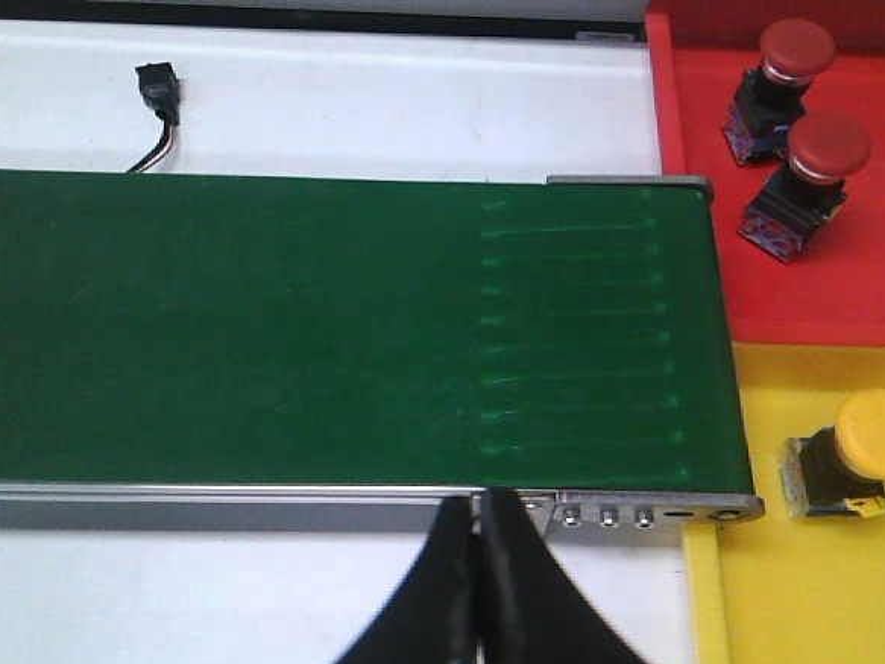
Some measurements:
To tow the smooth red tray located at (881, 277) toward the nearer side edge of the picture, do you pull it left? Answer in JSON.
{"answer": "no"}
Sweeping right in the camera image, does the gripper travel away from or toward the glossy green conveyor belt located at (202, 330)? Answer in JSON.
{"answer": "away from"}
